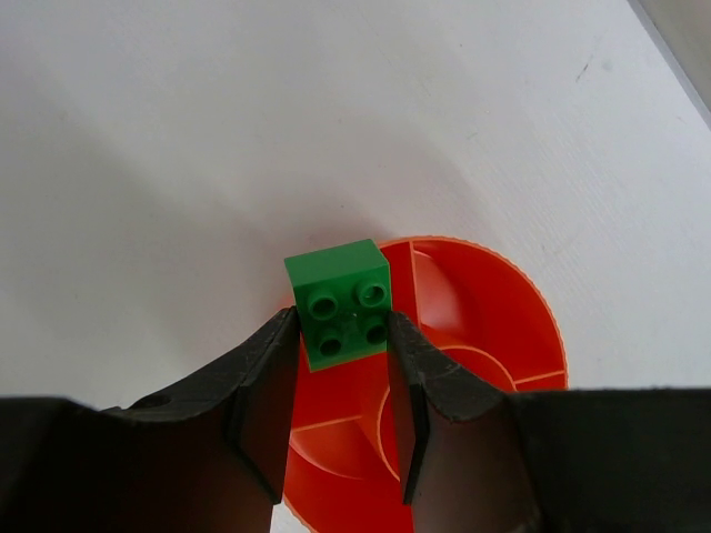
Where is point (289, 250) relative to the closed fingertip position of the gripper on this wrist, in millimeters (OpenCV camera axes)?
(-37, -30, 120)

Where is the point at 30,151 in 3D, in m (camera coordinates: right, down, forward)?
(-0.178, -0.066, 0.233)

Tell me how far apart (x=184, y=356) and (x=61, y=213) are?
0.344ft

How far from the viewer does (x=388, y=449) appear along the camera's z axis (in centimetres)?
18.9

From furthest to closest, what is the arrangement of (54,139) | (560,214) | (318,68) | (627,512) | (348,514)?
(560,214) > (318,68) > (54,139) > (348,514) > (627,512)

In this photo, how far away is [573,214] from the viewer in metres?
0.319

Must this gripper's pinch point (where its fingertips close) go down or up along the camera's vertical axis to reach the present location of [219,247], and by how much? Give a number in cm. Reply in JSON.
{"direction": "up", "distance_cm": 3.2}

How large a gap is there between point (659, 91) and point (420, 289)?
0.831ft

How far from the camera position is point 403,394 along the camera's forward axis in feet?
0.303

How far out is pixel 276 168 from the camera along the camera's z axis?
26.6 cm

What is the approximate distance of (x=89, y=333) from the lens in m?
0.245

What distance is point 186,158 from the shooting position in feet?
0.829

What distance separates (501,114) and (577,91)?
6.6 cm

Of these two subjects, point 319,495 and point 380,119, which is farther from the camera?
point 380,119

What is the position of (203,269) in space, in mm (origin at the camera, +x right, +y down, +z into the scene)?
(-92, -2, 258)

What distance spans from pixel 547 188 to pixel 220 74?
0.761ft

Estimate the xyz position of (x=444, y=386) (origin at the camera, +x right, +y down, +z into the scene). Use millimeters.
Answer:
(16, 21, 81)

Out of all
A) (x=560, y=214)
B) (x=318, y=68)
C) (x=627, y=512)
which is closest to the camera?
(x=627, y=512)

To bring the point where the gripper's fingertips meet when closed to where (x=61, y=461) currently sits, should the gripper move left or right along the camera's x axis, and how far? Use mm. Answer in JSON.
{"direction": "left", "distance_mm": 20}

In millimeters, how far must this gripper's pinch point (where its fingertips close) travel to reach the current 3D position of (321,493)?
119

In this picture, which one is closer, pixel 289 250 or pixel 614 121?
pixel 289 250

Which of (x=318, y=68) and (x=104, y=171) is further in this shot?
(x=318, y=68)

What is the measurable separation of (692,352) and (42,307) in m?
0.466

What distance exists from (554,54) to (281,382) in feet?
1.028

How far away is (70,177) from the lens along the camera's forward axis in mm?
239

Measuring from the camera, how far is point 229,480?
7.1cm

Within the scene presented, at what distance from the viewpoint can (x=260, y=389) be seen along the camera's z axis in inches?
3.57
